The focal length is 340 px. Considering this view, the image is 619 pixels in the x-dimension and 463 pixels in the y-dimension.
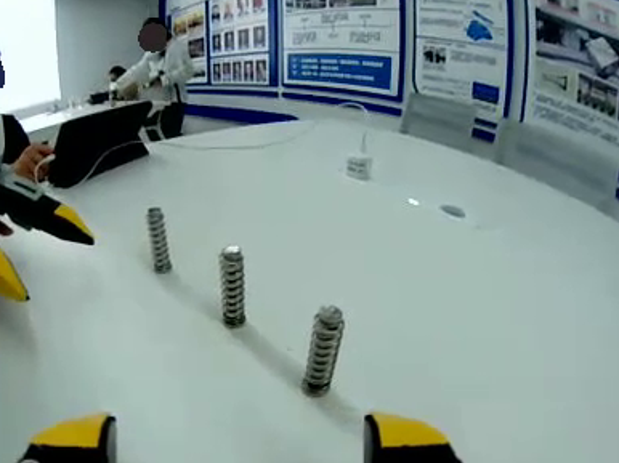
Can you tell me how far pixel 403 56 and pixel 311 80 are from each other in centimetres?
85.7

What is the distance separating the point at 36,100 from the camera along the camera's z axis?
111.84 inches

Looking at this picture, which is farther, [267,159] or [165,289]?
[267,159]

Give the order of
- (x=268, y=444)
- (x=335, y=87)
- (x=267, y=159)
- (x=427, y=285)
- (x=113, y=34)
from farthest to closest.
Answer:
(x=113, y=34), (x=335, y=87), (x=267, y=159), (x=427, y=285), (x=268, y=444)

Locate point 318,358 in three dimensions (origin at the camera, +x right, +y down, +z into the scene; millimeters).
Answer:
(6, 65, 167)

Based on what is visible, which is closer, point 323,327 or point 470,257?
point 323,327

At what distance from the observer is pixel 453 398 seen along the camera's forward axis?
0.592 ft

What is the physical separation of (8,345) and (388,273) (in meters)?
0.33

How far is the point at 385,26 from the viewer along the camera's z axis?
2.02 meters

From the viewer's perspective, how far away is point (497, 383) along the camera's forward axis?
0.627 ft

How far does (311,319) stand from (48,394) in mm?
187

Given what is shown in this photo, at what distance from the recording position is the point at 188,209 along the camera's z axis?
0.40 meters

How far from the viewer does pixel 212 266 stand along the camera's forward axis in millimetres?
288

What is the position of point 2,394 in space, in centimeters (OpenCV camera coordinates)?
(-18.7, 10.1, 12.6)

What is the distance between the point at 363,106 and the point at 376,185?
2072 mm

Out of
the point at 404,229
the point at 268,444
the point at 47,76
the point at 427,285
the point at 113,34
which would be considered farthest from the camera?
the point at 113,34

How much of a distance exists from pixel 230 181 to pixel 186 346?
339 millimetres

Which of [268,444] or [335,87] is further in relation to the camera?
[335,87]

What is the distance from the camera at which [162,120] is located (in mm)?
2155

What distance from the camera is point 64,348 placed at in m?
0.17

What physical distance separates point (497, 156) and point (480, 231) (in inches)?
25.59

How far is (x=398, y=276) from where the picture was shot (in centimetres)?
30.0

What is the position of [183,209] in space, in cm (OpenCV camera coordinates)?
(-15.5, -3.0, 39.9)
